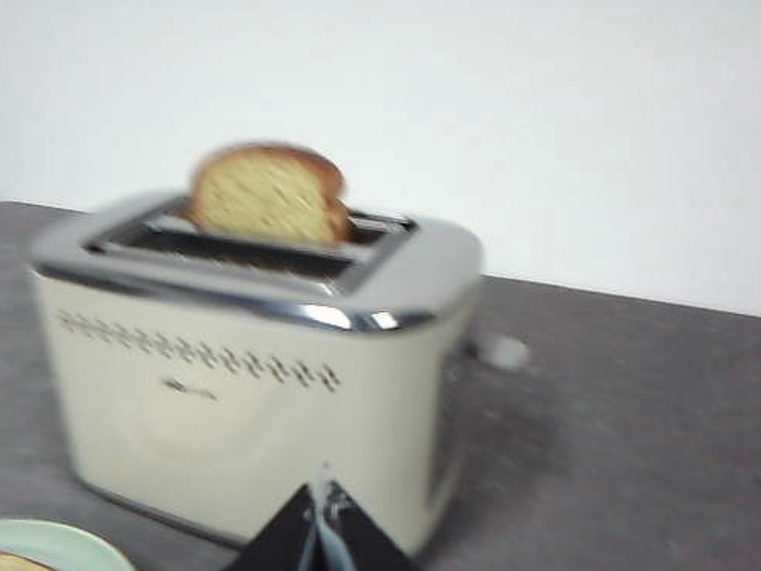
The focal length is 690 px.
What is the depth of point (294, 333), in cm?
32.6
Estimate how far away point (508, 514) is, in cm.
46.2
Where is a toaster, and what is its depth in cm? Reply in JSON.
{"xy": [228, 368], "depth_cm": 35.2}
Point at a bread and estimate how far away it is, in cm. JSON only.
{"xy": [263, 191], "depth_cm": 40.9}
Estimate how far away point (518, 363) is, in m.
0.40
